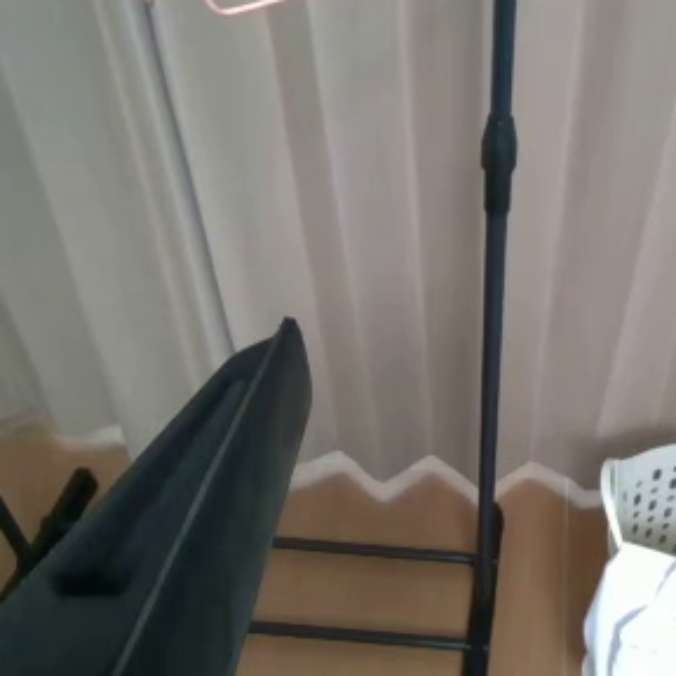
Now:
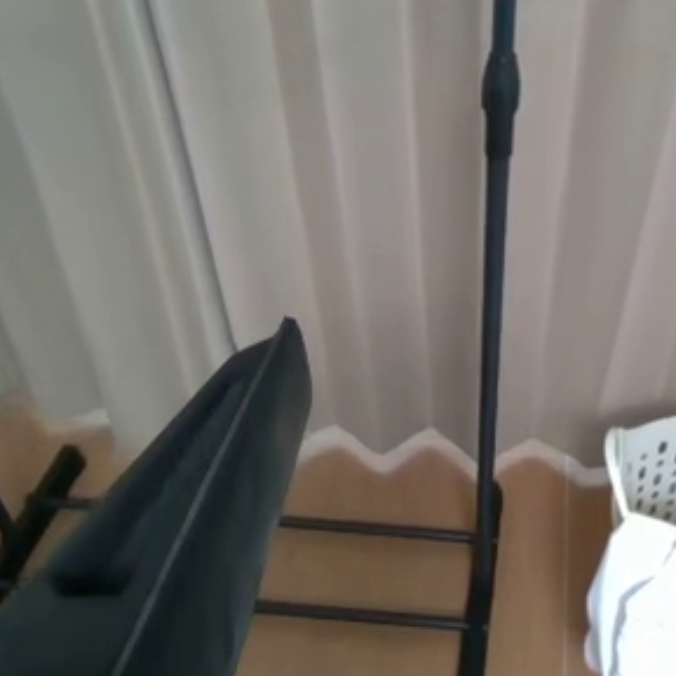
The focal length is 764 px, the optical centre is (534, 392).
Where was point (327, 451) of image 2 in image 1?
[330, 476]
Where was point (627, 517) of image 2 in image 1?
[622, 547]
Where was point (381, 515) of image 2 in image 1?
[384, 536]
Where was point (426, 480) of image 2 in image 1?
[427, 506]
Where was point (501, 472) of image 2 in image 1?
[501, 496]
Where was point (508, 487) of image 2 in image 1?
[508, 510]
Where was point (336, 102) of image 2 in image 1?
[341, 146]
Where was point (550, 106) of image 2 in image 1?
[547, 148]
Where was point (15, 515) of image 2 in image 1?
[30, 538]
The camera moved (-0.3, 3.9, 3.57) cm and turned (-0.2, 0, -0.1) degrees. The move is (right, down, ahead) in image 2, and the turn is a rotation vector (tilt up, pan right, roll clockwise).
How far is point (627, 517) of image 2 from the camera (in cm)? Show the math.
In image 1: (622, 547)
Lens distortion: small
Corrected for the turn = (622, 547) rotated by (0.2, 0, 0.1) degrees = (622, 544)
Disparity in y = 544 - 517 = 27 px
Pixels from centre = 544 - 392 = 152 px
Depth = (focal length × move down - pixels from centre × move ahead) / disparity = (764 × 3.9 - 152 × 3.57) / 27 = (2979.6 - 542.64) / 27 = 2436.96 / 27 = 90.3 cm
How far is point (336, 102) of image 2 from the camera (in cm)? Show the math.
In image 1: (341, 146)
Lens distortion: small
Corrected for the turn = (341, 146) rotated by (0.2, 0, 0.1) degrees = (341, 143)
Disparity in y = 143 - 102 = 41 px
Pixels from centre = 143 - 392 = -249 px
Depth = (focal length × move down - pixels from centre × move ahead) / disparity = (764 × 3.9 - (-249) × 3.57) / 41 = (2979.6 - (-888.93)) / 41 = 3868.53 / 41 = 94.4 cm
